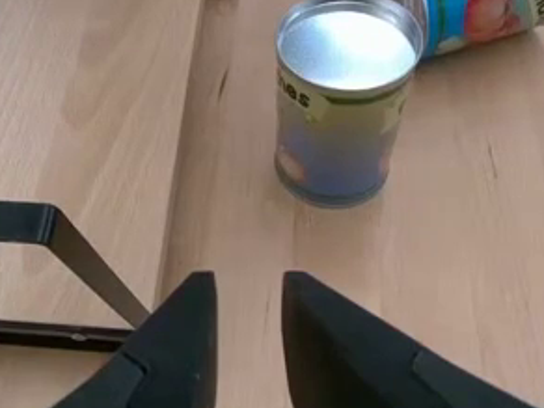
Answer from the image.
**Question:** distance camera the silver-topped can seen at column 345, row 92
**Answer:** ~0.275 m.

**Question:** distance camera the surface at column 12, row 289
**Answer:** ~0.276 m.

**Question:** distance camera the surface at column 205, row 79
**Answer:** ~0.410 m.

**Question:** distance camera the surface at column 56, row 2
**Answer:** ~0.385 m.

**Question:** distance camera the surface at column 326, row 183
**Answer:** ~0.336 m.

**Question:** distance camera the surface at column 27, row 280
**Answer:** ~0.279 m.

